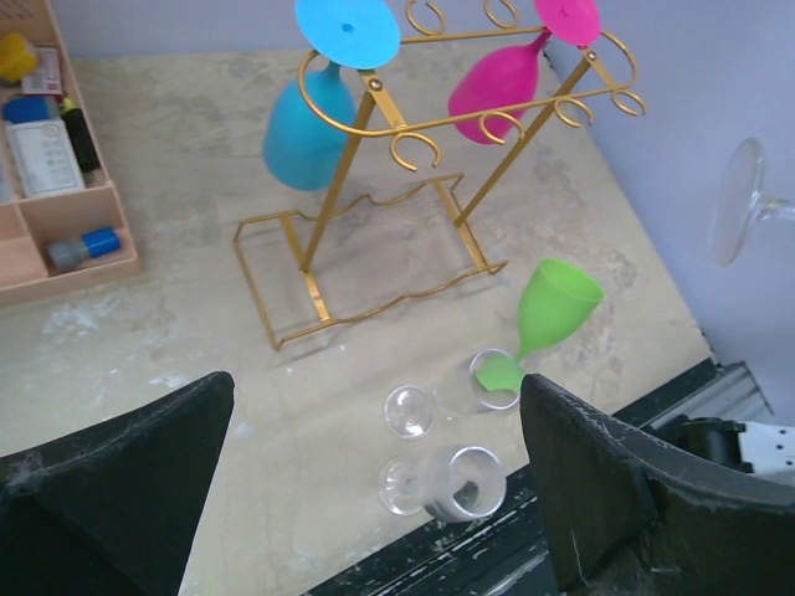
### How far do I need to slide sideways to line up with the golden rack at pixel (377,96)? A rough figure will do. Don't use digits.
Left eight millimetres.

